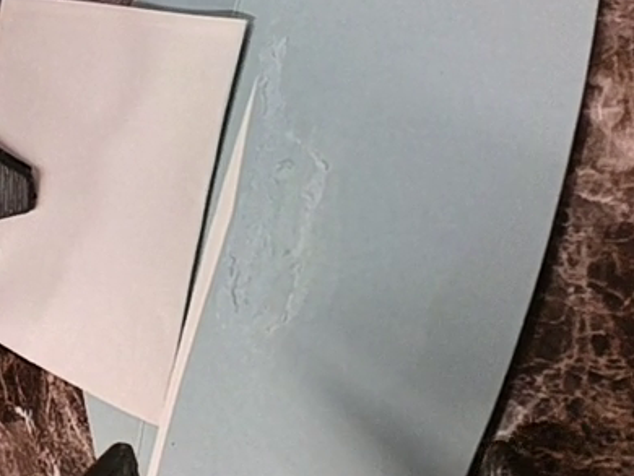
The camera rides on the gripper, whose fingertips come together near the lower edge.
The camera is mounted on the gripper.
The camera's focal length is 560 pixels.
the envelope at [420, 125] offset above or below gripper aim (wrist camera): up: 5.0 cm
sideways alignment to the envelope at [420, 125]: right: 2.3 cm
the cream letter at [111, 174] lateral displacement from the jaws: left: 6.4 cm
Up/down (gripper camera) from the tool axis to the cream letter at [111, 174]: up
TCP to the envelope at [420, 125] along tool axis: 4.8 cm
